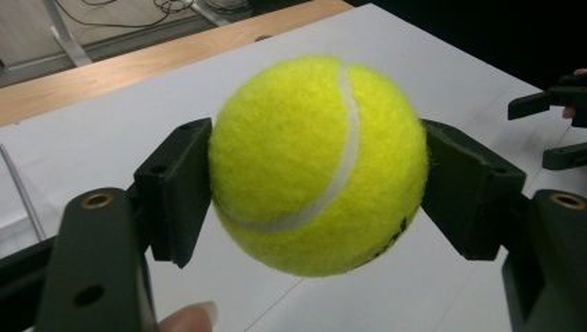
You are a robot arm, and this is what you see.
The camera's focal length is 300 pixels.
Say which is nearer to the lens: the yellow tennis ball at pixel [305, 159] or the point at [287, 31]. yellow tennis ball at pixel [305, 159]
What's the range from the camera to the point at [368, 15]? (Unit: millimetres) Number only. 562
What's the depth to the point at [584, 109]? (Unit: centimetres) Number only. 32.0
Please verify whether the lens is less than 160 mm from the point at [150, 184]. yes
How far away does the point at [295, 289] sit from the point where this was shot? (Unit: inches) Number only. 9.0
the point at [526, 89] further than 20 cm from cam yes
